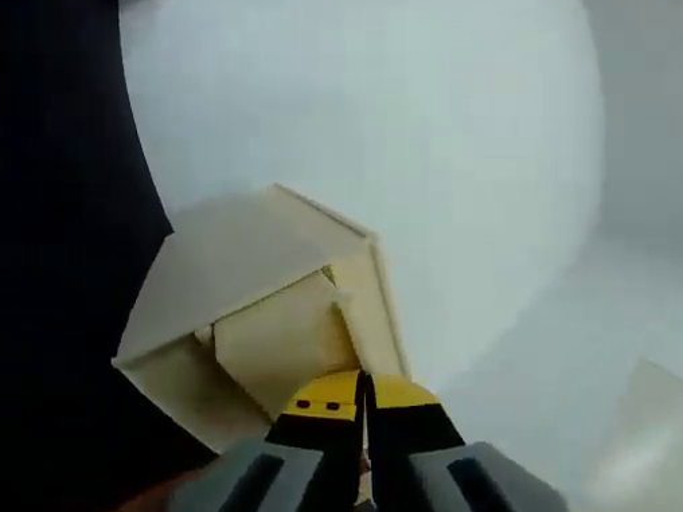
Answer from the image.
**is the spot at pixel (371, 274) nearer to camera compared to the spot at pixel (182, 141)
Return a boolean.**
True

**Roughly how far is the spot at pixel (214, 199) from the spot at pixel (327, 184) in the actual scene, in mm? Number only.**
159

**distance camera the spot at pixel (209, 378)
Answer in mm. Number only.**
121

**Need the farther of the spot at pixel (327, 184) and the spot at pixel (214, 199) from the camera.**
spot at pixel (327, 184)

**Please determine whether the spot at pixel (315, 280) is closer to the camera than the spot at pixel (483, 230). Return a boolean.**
True

